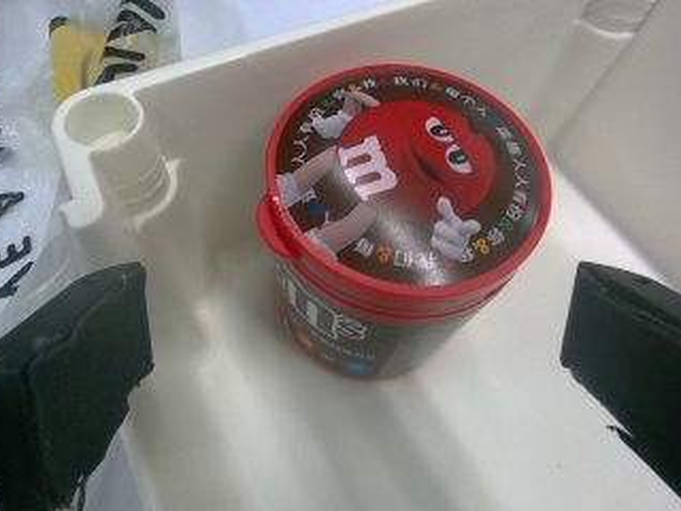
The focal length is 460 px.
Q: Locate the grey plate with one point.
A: No grey plate visible.
Q: Locate a red lid and estimate the distance from the camera (cm).
A: (x=403, y=213), 9.5 centimetres
Q: Compared with the surface at (x=30, y=152), is the surface at (x=509, y=433) closer to the camera? Yes or no?
A: Yes.
Q: Give a pixel on the white bin, and its distance along the optical axis in cm.
A: (x=675, y=139), 16.5 centimetres
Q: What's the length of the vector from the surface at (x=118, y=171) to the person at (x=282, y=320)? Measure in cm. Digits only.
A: Not in the image.
